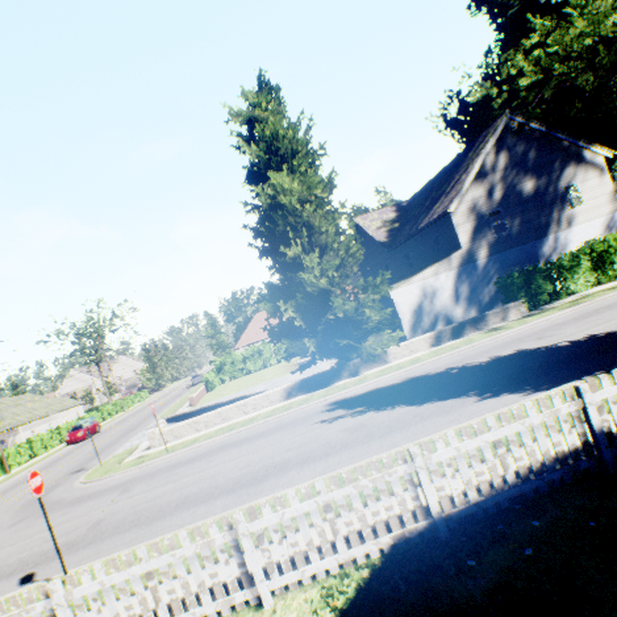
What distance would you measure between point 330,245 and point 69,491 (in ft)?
53.0

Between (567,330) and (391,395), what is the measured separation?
6793 millimetres

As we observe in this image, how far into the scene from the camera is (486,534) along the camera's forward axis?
5500mm

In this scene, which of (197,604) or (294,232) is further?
(294,232)

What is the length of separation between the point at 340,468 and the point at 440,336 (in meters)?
14.5

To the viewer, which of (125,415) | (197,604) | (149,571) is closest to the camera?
(149,571)

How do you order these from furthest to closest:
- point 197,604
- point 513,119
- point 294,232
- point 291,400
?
point 513,119 → point 294,232 → point 291,400 → point 197,604

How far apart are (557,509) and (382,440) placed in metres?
5.14

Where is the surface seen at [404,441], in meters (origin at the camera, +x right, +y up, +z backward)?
(2.21, -3.13, -9.94)

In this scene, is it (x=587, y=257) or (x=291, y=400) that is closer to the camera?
(x=291, y=400)

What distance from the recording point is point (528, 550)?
16.1 ft

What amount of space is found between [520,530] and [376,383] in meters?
12.7

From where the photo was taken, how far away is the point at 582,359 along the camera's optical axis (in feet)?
39.2

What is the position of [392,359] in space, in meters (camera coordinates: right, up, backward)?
(4.17, -2.64, -21.68)

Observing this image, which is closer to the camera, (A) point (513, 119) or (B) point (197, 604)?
(B) point (197, 604)

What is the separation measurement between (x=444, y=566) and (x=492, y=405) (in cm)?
611

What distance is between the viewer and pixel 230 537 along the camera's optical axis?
5264 mm

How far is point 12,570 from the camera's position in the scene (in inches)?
367

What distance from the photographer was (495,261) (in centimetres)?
2681

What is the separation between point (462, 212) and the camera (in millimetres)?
26782

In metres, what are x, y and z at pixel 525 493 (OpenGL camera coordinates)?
(2.97, -2.57, -5.97)

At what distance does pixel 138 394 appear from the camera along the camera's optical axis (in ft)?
238

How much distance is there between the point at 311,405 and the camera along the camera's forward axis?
704 inches
